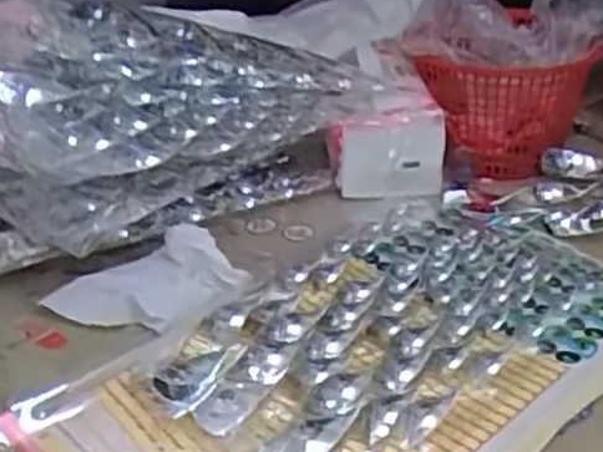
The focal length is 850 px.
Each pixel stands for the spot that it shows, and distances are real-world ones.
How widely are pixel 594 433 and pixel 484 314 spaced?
11.5 centimetres

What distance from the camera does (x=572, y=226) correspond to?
2.273 ft

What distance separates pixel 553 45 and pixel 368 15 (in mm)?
265

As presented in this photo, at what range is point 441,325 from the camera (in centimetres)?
57.1

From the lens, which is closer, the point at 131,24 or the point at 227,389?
the point at 227,389

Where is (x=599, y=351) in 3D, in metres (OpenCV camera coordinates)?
(0.196, 0.083, 0.542)

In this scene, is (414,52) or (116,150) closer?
(116,150)

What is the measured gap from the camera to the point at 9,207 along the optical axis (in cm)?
64.0

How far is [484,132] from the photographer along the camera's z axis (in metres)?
0.764

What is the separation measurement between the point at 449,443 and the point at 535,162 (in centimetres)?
38.6

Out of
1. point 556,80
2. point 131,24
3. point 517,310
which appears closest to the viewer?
point 517,310

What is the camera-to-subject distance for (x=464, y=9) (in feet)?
2.417

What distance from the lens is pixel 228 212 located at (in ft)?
2.402

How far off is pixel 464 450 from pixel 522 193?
32.5cm

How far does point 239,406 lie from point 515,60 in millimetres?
437

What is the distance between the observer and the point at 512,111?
75.3cm

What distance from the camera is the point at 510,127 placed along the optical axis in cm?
77.7

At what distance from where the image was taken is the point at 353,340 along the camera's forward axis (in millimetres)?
563

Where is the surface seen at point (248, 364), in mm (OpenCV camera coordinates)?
(-32, 87, 542)

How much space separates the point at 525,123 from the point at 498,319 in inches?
10.86

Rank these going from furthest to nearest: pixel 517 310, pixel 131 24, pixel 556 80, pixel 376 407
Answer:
pixel 556 80, pixel 131 24, pixel 517 310, pixel 376 407

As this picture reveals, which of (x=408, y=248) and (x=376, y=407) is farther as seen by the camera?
(x=408, y=248)

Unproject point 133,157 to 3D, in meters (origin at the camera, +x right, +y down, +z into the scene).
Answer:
(-0.113, -0.047, 0.596)
